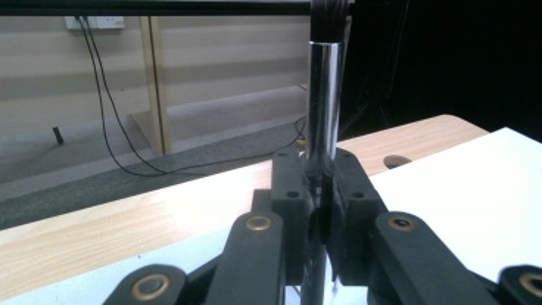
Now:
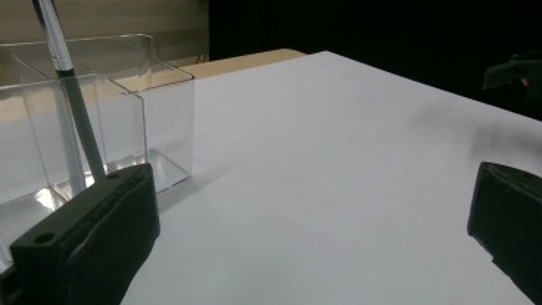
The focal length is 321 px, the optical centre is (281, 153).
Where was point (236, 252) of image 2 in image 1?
out of view
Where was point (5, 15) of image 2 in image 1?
[170, 47]
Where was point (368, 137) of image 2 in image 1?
out of view
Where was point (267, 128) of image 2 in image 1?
hidden
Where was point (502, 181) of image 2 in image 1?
on the gripper
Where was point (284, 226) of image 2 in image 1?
out of view
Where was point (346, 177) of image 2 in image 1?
out of view
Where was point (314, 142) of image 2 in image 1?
out of view
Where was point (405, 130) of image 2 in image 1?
out of view
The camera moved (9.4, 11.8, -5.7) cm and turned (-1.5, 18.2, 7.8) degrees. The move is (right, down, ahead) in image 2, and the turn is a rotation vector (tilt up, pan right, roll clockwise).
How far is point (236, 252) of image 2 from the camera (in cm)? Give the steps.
Match in image 1: out of view, so can't triangulate
Depth by eye ≈ 20.8 cm
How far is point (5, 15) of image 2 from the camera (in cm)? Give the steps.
Match in image 1: (170, 47)
Lens distortion: small
Corrected for the turn = (170, 47) rotated by (1.5, -18.2, -7.8) degrees = (17, 43)
Parallax in y = 43 - 15 = 28 px
Pixels from centre = 43 - 153 = -110 px
Depth = (focal length · move down - pixels from centre · move ahead) / parallax = (321 · 11.8 - (-110) · (-5.7)) / 28 = (3787.8 - 627) / 28 = 3160.8 / 28 = 112.9 cm
